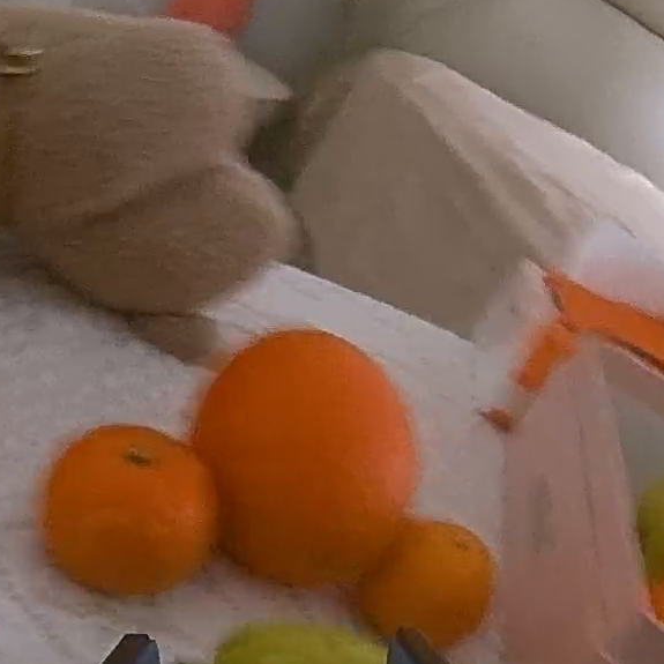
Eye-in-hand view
From the middle of the image, which direction, right or left, should a sideways sweep go so that it meets the small orange at x=128, y=498 on its way to the border?
a. left b. right
a
Of the two upright gridlines in a rule-of-thirds overlay, which one, right or left, is closer to the small orange at x=128, y=498?
a. right b. left
b
